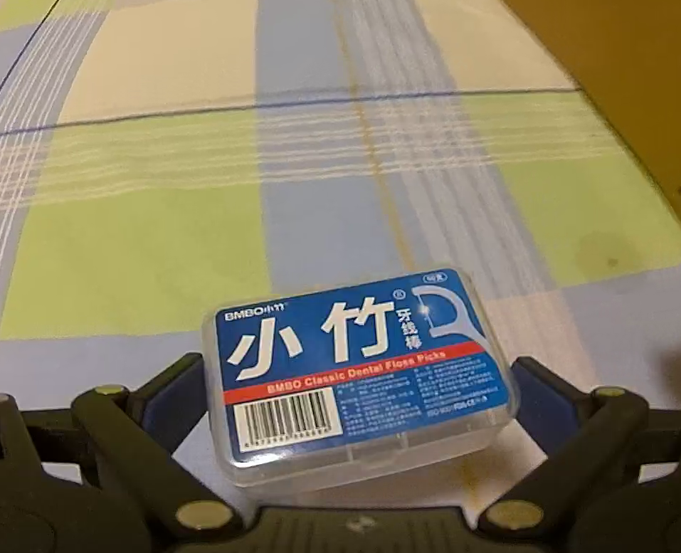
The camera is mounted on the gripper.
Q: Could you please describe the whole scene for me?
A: A small plastic box of BMBO dental floss picks, with a blue, red and white label, sits on a checked cloth of green, blue and cream. The black jaws of a gripper are on either side of it. A brown area is visible at the upper right.
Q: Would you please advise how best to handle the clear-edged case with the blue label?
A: Hold its sides gently, without squeezing hard.
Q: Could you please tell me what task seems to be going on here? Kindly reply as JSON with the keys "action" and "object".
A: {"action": "grasping or releasing with a gripper", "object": "plastic box of dental floss picks"}
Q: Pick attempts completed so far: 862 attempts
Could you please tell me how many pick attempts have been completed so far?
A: So far, 862 pick attempts have been completed.
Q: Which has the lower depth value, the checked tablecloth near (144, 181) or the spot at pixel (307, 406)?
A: the spot at pixel (307, 406)
